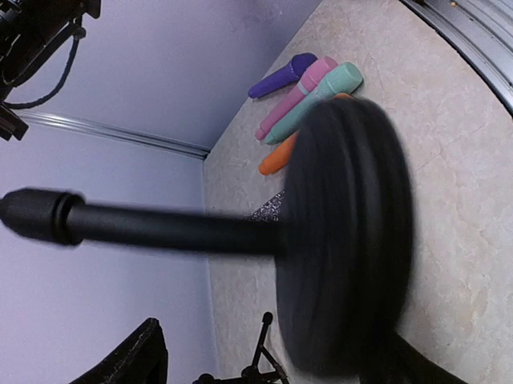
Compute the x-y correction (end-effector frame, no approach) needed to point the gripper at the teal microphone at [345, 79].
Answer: Right by 122 mm and up by 70 mm
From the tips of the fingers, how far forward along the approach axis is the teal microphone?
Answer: About 329 mm
